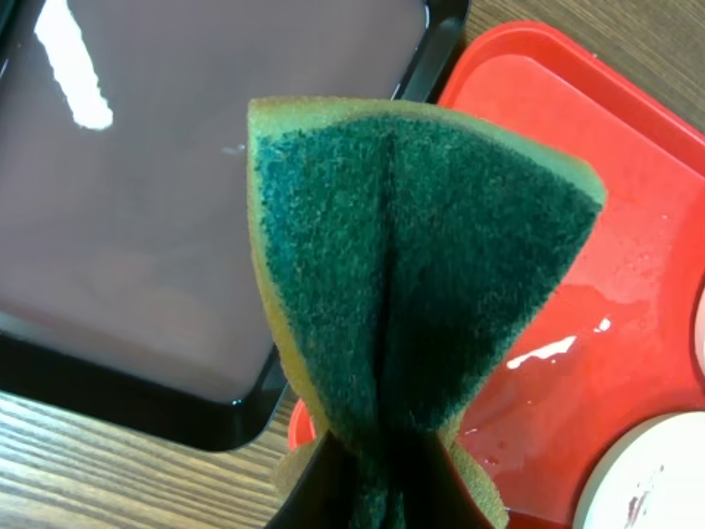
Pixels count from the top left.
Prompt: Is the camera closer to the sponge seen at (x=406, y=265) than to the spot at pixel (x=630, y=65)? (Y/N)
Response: Y

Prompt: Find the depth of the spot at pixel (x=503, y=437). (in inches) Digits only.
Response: 12.6

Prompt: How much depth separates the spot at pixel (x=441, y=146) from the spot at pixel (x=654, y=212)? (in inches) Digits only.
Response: 9.0

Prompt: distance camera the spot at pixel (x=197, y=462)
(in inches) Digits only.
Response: 11.3

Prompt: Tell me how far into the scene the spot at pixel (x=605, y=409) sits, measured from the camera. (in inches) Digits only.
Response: 13.2

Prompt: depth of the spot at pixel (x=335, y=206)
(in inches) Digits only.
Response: 2.9

